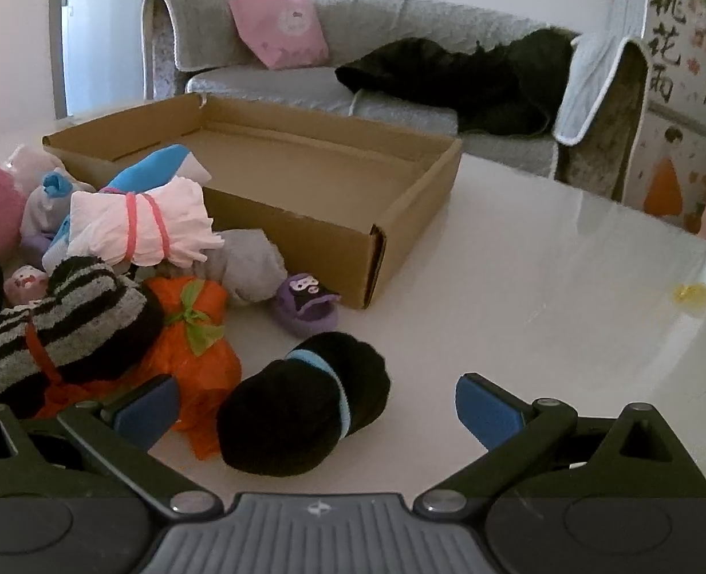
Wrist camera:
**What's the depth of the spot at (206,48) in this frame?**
1.237 m.

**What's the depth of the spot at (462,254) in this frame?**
0.331 m.

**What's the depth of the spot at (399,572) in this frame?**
0.044 m.

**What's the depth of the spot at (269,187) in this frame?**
0.373 m.

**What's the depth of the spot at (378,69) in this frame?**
1.112 m.

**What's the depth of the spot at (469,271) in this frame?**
0.311 m.

